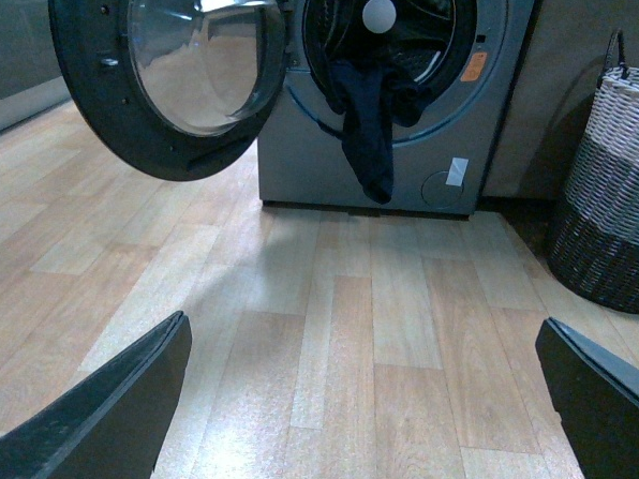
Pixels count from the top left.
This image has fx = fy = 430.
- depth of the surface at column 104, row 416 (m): 0.07
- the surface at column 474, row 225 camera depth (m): 1.20
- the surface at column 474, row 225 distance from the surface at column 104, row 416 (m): 1.23
